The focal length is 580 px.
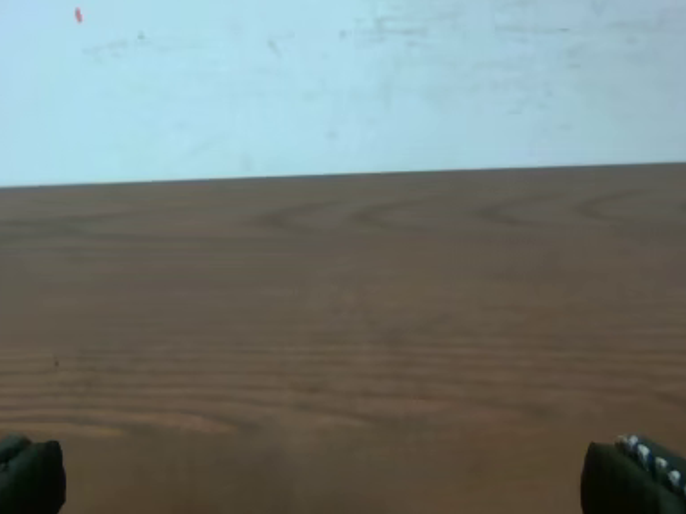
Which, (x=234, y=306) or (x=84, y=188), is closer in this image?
(x=234, y=306)

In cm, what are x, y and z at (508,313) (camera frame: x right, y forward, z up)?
(11.5, 40.7, -3.9)

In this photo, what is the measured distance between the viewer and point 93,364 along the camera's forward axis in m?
0.364

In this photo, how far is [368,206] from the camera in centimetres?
55.3

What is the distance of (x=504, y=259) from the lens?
46.8 cm

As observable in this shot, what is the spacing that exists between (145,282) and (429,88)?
0.331 metres

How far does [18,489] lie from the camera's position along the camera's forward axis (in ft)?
0.259

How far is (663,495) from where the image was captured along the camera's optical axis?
75 mm

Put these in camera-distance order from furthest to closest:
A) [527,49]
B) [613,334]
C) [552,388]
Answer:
[527,49]
[613,334]
[552,388]

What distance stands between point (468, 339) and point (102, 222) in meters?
0.351

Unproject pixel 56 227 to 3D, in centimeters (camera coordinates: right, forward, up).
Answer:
(-26.4, 52.7, 2.7)

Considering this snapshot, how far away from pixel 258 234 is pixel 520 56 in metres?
0.309

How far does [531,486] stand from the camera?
0.285 metres

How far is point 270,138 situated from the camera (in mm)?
596

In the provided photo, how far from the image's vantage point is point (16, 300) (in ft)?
1.397

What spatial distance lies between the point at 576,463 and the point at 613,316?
0.140 m

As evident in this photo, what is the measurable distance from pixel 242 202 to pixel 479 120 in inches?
10.05

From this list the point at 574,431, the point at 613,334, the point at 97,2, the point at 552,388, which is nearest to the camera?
the point at 574,431

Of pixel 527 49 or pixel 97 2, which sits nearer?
pixel 97 2

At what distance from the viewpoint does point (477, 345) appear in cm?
37.8

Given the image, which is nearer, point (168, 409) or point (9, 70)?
point (168, 409)

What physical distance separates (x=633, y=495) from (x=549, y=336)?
319mm

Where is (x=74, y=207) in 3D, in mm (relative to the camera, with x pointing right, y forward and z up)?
(-262, 559, 48)
